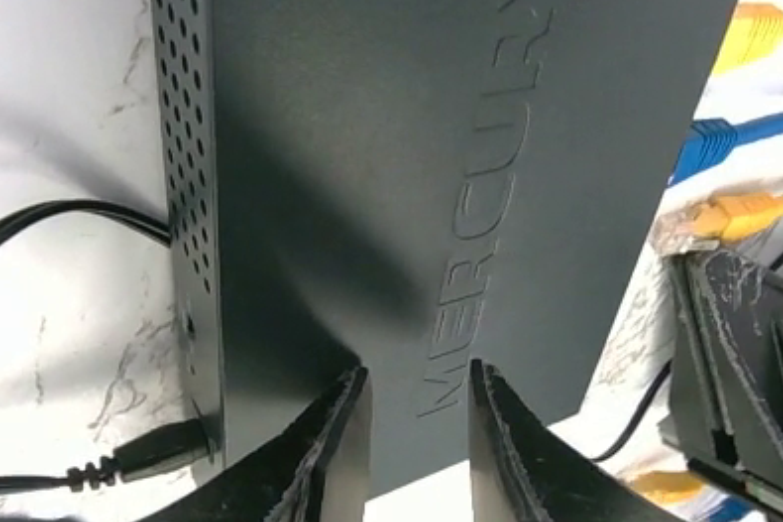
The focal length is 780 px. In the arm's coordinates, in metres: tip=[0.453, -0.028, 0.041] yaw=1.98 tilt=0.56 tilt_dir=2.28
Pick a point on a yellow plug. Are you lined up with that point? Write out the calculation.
Yellow plug: pixel (758, 26)
Spot straight below the gripper: (396, 362)
Error right in the image ~ 0.094 m
Error up in the image ~ 0.044 m
Image right, in the arm's axes = (cos(yaw), sin(yaw)) = (cos(1.98), sin(1.98)) = (-0.398, 0.917)
Image up, in the arm's axes = (-sin(yaw), cos(yaw)) = (-0.917, -0.398)
Move = error right * image right + error up * image up = 0.094 * (-0.398, 0.917) + 0.044 * (-0.917, -0.398) = (-0.078, 0.069) m
Goal = tip + move = (0.453, -0.028) + (-0.078, 0.069) = (0.375, 0.041) m
Length of the move = sqrt((-0.078)**2 + 0.069**2) = 0.104 m
Lined up (within 0.02 m)? 0.104 >= 0.02, so no
